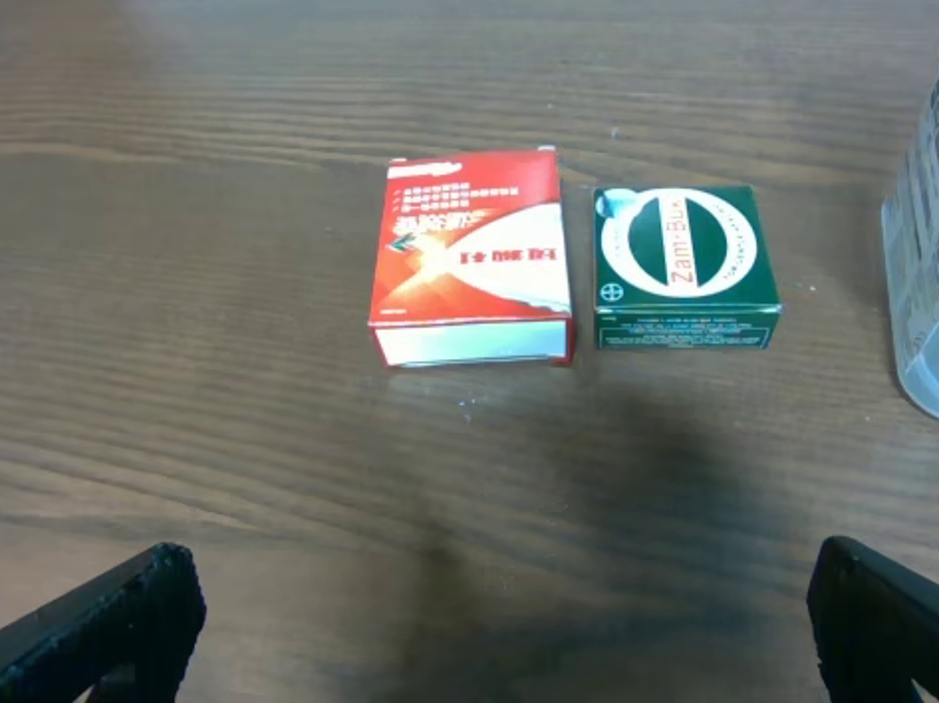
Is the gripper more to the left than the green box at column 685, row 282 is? yes
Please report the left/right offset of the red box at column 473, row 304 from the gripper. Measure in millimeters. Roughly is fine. 5 to the left
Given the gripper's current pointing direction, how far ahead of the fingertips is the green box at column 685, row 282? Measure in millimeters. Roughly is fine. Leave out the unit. 143
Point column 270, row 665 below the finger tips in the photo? yes
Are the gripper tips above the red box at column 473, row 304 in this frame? no
